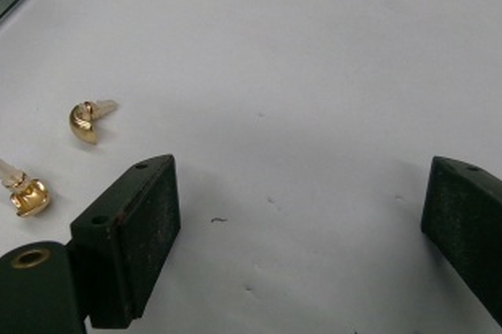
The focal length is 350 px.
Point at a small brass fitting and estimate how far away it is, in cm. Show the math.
Location: (87, 112)
Endpoints: (77, 137), (98, 102)
Apparent span = sqrt((98 - 77)^2 + (137 - 102)^2) = 41 px
Actual span ≈ 1.4 cm
Depth = focal length * actual span / apparent span = 350 * 1.4 / 41 = 12.0 cm
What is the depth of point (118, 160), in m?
0.113
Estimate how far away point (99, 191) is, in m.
0.107
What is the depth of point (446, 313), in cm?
9.2
